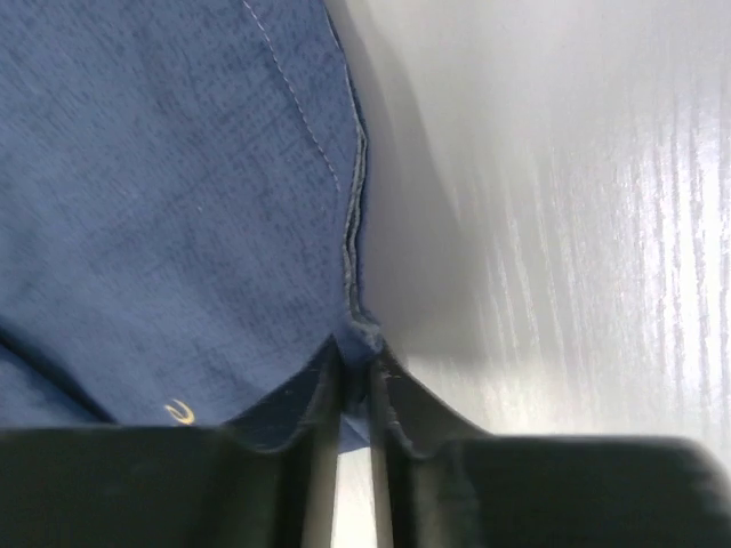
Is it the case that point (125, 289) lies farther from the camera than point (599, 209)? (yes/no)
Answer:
Yes.
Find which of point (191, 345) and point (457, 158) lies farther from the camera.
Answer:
Point (191, 345).
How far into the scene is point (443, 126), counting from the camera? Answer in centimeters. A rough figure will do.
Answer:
11 centimetres.
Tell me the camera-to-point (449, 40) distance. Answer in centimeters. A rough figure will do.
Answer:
10 centimetres.
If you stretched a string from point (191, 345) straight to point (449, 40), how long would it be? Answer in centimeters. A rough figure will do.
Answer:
14 centimetres.
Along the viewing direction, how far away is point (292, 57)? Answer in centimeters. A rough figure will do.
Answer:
11 centimetres.
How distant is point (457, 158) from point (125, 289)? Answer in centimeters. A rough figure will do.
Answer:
13 centimetres.
